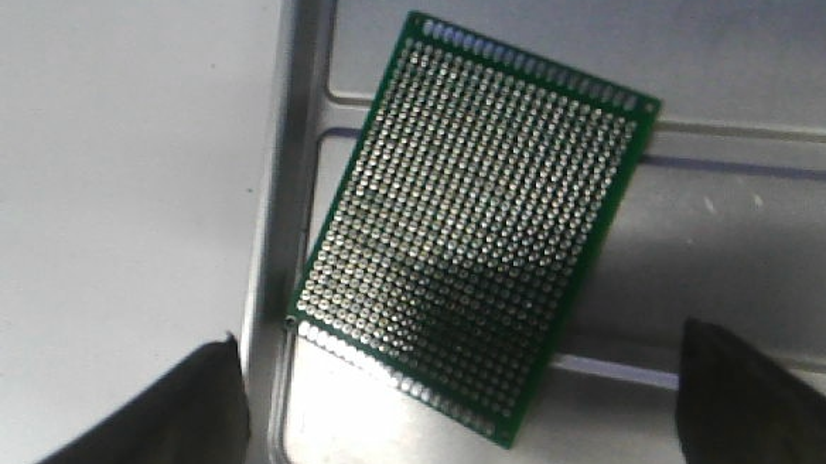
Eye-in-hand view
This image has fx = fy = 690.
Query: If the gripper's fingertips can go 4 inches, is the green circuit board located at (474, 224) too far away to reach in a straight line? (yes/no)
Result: No.
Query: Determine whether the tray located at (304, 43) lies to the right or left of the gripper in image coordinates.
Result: Left.
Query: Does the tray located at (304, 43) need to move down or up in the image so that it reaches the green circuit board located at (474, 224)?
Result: Down.
